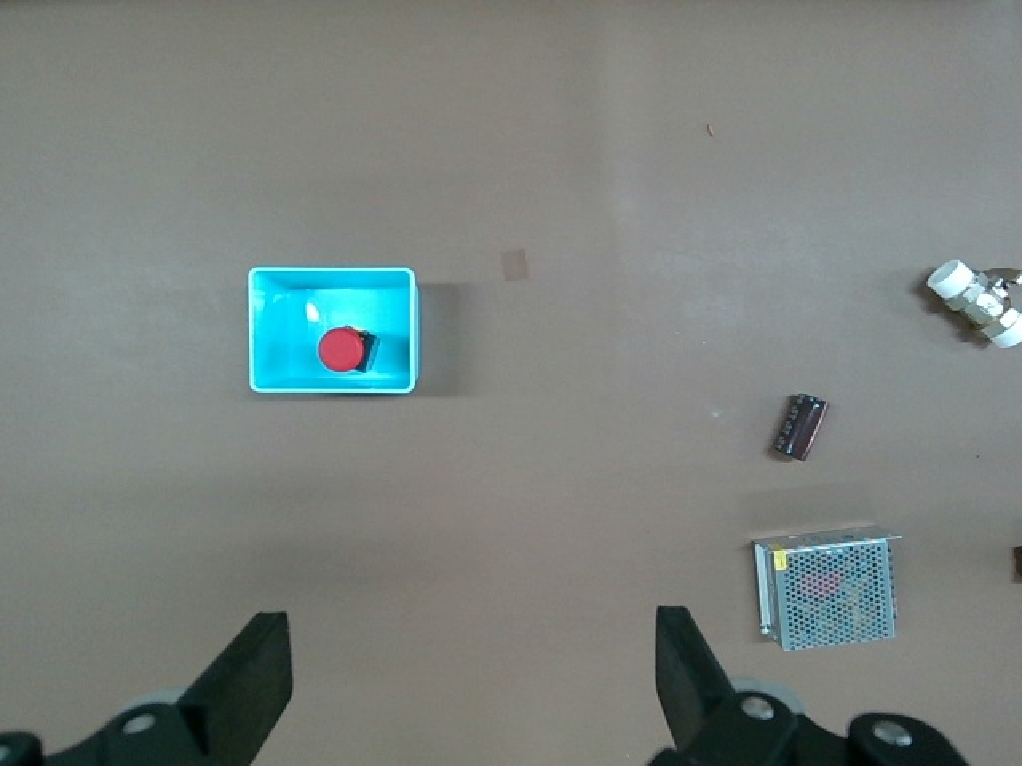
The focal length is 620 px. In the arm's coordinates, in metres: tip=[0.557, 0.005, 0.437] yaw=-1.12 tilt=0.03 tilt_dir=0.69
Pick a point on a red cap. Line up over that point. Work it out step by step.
Red cap: at (342, 347)
Going straight down, the gripper lands at: (510, 426)
Gap right in the picture ≈ -0.143 m
Gap up in the picture ≈ 0.080 m
Picture right, in the arm's axes = (cos(yaw), sin(yaw)) = (cos(-1.12), sin(-1.12)) = (0.436, -0.900)
Picture up, in the arm's axes = (-sin(yaw), cos(yaw)) = (0.900, 0.436)
Move = gap right × picture right + gap up × picture up = -0.143 × (0.436, -0.900) + 0.080 × (0.900, 0.436) = (0.010, 0.164) m
Goal = tip + move = (0.557, 0.005) + (0.010, 0.164) = (0.567, 0.169) m
Length of the move = √(0.010² + 0.164²) = 0.164 m
Already lined up (within 0.02 m)? 0.164 ≥ 0.02, so no
